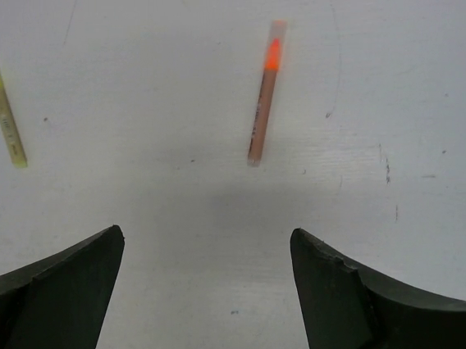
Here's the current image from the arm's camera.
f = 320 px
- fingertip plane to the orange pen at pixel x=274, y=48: 192 mm
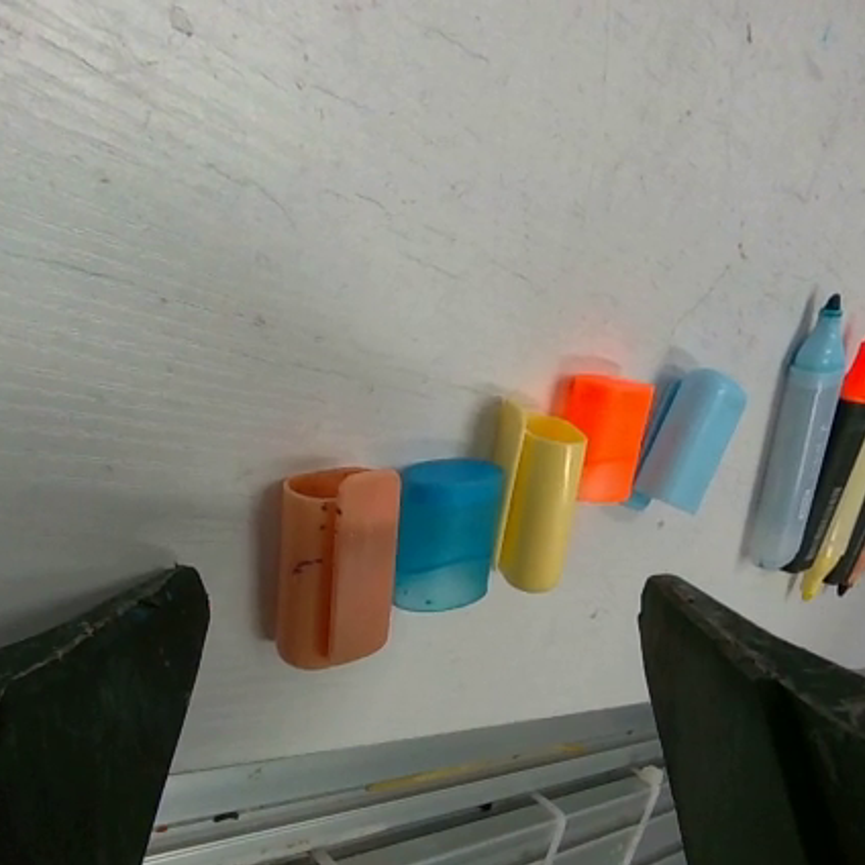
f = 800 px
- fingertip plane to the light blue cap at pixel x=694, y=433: 75 mm
